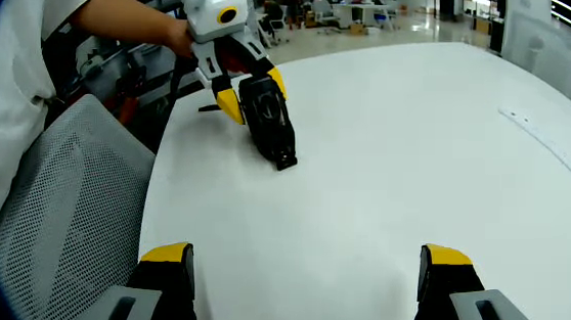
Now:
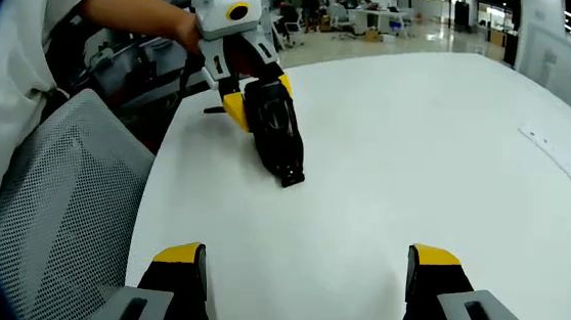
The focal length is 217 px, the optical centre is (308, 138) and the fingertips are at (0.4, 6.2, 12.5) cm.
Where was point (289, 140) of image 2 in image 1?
[281, 129]
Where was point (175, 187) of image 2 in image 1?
[175, 185]
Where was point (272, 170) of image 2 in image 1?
[267, 155]
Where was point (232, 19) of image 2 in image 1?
[222, 23]
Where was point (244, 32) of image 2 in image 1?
[233, 33]
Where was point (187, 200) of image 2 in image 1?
[187, 198]
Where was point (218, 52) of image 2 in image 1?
[210, 53]
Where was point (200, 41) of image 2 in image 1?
[192, 44]
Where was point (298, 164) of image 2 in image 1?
[290, 149]
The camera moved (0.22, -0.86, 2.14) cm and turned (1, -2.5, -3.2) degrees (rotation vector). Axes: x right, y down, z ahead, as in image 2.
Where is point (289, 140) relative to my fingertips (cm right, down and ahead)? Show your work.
Match in image 1: (281, 129)
Lens distortion: small
Corrected for the turn = (281, 129) rotated by (-1, 2.5, 3.2) degrees = (291, 132)
Disparity in y = 132 - 140 = -8 px, too small to triangulate
Depth by eye ≈ 22.0 cm
Right of the camera = (x - centre x) × depth / focal length = (289 - 308) × 22.0 / 217 = -1.9 cm
Down from the camera = (y - centre y) × depth / focal length = (140 - 138) × 22.0 / 217 = 0.2 cm
Offset = (right, down, depth) - fingertips = (-1.9, 0.2, 22.0) - (0.4, 6.2, 12.5) = (-2.3, -6.0, 9.5) cm
Would closing now pinch that exact spot? no
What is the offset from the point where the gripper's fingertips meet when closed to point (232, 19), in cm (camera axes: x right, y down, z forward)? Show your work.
Match in image 1: (222, 23)
Lens distortion: too large to triangulate
Depth by eye ≈ 21.6 cm
Right of the camera ≈ -8.9 cm
Down from the camera ≈ -13.9 cm
Offset = (right, down, depth) - fingertips = (-8.9, -13.9, 21.6) - (0.4, 6.2, 12.5) = (-9.3, -20.1, 9.1) cm
Would closing now pinch that exact spot? no
